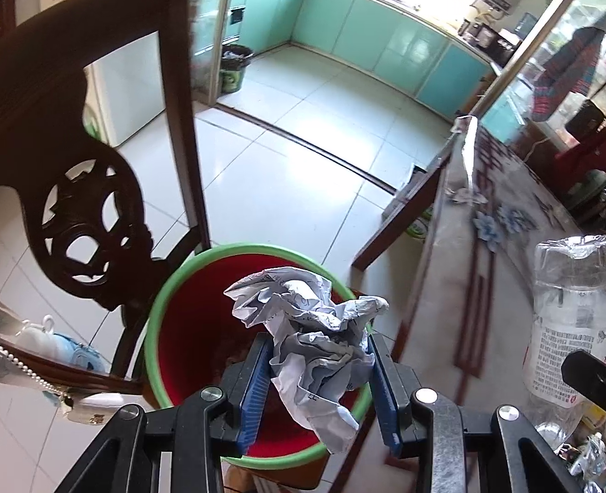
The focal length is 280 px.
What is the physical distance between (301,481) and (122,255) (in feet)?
1.558

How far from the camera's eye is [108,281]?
0.307 metres

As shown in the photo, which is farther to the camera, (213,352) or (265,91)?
(265,91)

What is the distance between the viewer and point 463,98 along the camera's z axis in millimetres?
1868

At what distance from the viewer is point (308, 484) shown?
380 mm

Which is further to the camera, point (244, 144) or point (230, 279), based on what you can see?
point (244, 144)

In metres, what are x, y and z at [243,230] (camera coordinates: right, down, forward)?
(-0.233, -0.063, 1.106)

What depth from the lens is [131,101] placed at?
1067 millimetres

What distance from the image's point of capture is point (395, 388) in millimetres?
78

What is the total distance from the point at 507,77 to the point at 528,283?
0.912 m

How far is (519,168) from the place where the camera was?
1.656 ft

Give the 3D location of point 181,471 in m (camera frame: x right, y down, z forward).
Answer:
(-0.028, 0.049, 0.044)

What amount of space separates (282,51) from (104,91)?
1725mm

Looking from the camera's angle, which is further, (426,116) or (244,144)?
(426,116)

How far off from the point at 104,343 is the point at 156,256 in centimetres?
37.9

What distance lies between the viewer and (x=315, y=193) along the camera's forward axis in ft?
4.238

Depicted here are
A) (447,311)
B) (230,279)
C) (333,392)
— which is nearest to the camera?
(333,392)

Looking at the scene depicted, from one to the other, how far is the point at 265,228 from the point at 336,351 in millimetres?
1059

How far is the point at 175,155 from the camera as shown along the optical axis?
0.382m

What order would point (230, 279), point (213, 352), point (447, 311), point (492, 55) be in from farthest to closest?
point (492, 55) → point (213, 352) → point (230, 279) → point (447, 311)

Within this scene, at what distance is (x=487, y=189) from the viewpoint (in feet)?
1.287

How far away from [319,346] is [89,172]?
292 mm

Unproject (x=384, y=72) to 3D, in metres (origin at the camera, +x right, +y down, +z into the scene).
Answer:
(0.689, -1.558, 2.097)
